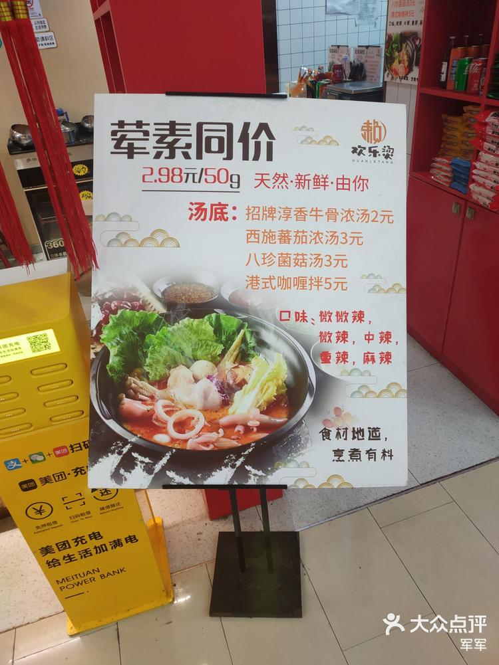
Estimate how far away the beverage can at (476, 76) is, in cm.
173.6
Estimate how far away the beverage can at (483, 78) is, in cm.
168.4
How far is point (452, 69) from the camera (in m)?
1.846
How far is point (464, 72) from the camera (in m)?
1.782
